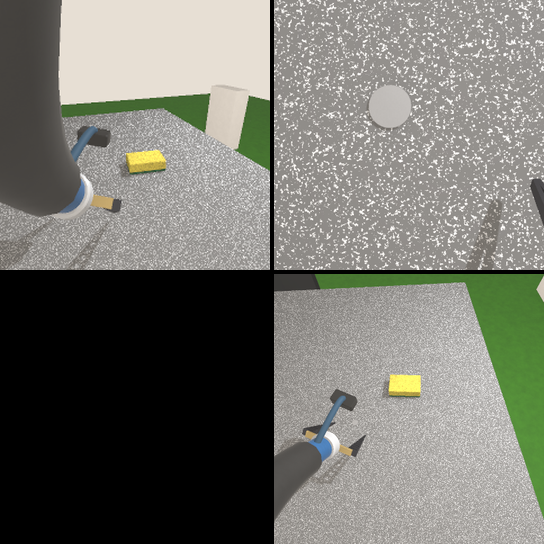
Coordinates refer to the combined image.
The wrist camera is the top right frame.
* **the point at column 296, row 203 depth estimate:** 16.0 cm
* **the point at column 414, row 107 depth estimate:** 15.6 cm
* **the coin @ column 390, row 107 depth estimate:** 15.5 cm
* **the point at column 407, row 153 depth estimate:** 15.6 cm
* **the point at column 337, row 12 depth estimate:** 15.8 cm
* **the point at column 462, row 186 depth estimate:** 15.5 cm
